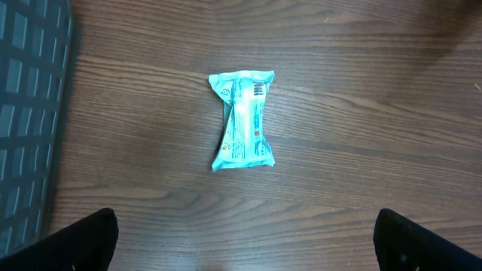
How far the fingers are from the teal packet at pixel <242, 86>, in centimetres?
23 centimetres
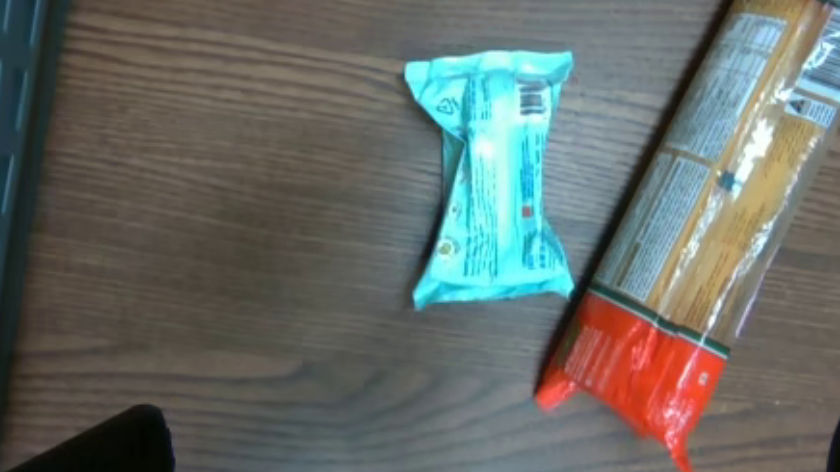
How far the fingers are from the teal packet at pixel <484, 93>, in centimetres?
23 centimetres
